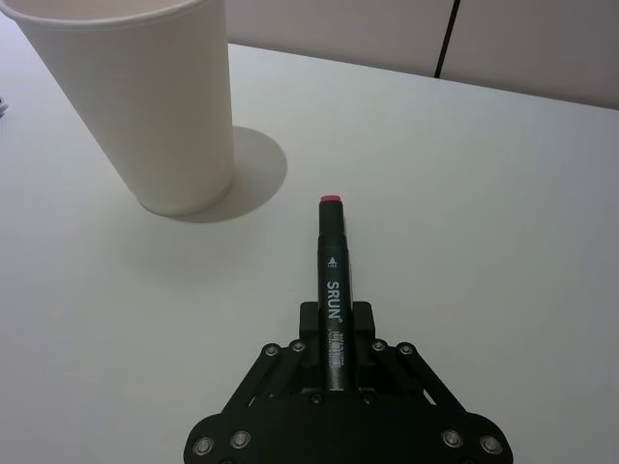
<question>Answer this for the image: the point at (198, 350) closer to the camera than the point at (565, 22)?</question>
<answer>yes</answer>
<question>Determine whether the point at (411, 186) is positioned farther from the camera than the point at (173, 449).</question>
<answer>yes</answer>
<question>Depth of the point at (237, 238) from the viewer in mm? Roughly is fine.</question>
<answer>~211 mm</answer>
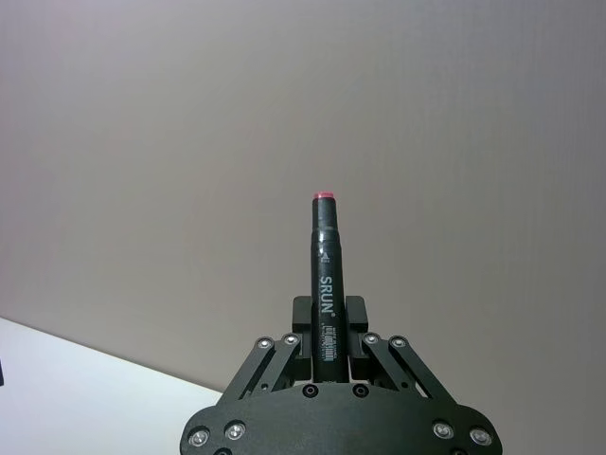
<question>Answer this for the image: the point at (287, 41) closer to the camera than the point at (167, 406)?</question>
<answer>yes</answer>
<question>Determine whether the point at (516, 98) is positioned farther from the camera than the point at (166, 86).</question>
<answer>no</answer>
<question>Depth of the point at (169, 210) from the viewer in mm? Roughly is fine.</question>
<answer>~447 mm</answer>
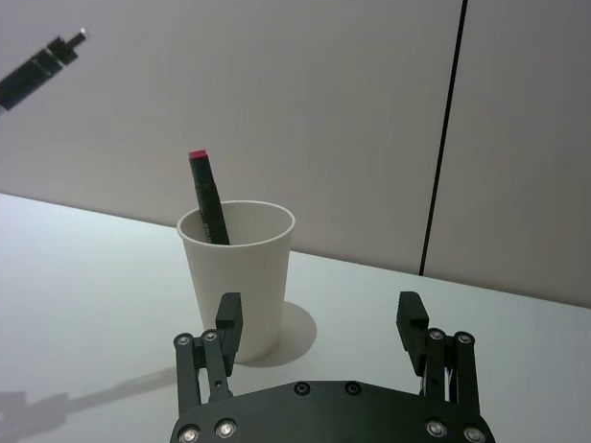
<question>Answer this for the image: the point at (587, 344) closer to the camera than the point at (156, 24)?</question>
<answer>yes</answer>
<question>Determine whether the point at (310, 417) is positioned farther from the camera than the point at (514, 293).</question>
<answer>no</answer>
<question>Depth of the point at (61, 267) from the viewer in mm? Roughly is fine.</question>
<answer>~438 mm</answer>
